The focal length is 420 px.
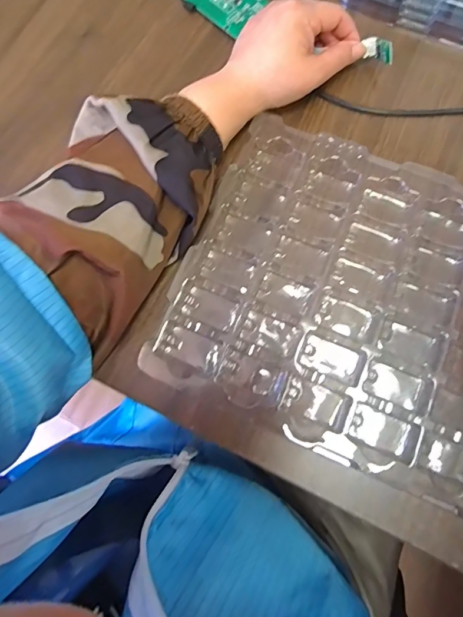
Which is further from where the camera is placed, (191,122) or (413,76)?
(413,76)

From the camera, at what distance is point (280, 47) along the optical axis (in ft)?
0.892

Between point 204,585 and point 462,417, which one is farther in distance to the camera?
point 462,417

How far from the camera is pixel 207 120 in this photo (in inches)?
10.96

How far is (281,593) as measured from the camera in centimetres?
26.1

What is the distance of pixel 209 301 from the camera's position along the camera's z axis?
306 millimetres

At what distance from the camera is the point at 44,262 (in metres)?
0.260

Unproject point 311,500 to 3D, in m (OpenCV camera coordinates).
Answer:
(0.088, 0.196, 0.469)

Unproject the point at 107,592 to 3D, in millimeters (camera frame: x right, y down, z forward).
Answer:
(-59, 137, 240)

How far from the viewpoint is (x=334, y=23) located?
11.09 inches

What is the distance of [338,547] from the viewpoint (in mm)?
442

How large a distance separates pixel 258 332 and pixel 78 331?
0.118 m

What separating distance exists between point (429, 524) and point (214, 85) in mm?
327

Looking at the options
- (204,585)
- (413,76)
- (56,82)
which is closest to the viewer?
(204,585)

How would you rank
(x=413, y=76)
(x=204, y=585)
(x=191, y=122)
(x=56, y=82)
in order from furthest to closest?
(x=56, y=82) > (x=413, y=76) > (x=191, y=122) > (x=204, y=585)

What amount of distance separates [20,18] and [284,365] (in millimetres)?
386

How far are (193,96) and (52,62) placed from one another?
0.161 m

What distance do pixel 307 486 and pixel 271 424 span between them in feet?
0.141

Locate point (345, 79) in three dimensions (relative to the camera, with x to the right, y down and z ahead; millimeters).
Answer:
(97, -195, 319)

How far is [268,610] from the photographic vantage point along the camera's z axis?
9.87 inches

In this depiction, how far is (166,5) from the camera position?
349mm

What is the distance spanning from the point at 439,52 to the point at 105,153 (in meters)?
0.289

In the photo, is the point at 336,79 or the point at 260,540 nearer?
the point at 260,540
